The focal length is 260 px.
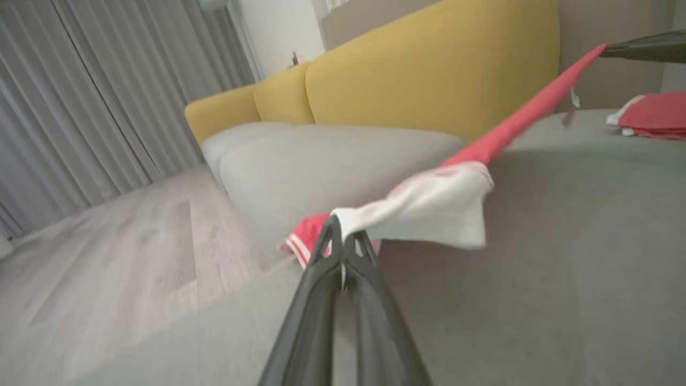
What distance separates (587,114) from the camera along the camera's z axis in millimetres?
507

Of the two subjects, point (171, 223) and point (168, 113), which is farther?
point (168, 113)

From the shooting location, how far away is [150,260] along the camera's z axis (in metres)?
1.256

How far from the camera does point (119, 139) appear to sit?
8.784 feet

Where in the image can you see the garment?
(428, 201)

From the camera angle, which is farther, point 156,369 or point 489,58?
point 489,58

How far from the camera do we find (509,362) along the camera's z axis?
0.516ft

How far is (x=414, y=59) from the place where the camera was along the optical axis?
777 mm

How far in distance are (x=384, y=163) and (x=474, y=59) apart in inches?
13.64

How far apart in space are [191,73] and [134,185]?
139.9cm

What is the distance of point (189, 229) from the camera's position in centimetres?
147.1

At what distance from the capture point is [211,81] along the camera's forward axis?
2.977 metres

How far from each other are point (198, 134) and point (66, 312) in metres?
1.740

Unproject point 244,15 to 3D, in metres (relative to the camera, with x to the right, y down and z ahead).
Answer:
(-0.974, -1.887, 2.538)

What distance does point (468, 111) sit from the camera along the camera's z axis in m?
0.695

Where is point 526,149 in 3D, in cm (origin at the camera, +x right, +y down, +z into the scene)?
(29.9, -9.0, 41.8)

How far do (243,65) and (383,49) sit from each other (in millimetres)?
2847

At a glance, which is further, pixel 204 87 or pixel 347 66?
pixel 204 87
